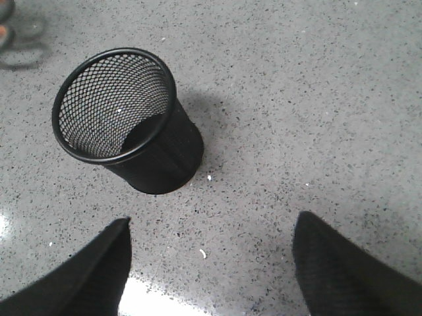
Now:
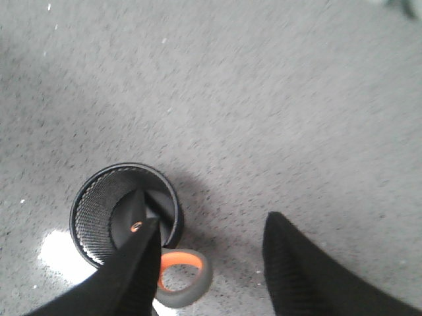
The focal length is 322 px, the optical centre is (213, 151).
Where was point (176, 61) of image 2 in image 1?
out of view
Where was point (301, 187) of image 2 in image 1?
[328, 71]
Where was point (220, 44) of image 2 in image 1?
out of view
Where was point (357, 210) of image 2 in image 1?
[406, 76]
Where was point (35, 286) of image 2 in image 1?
[48, 243]
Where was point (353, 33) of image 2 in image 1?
out of view
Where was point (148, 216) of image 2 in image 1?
on the gripper
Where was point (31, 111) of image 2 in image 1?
[28, 79]
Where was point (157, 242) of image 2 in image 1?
on the gripper
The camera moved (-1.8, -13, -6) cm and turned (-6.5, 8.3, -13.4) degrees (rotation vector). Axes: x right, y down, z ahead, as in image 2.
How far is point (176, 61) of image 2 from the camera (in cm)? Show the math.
In image 1: out of view, so can't triangulate
Estimated depth ≈ 41.6 cm
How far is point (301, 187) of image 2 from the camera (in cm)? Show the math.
In image 1: (328, 71)
Lens distortion: small
Without the rotation = (328, 71) rotated by (6.5, -8.3, 13.4) degrees = (300, 59)
Parallax in y = 59 - 187 = -128 px
Pixels from centre = 59 - 151 = -92 px
Depth = (focal length * move down - pixels from centre * move ahead) / parallax = (322 * (-13) - (-92) * (-6)) / (-128) = (-4186 - 552) / (-128) = -4738 / (-128) = 37.0 cm
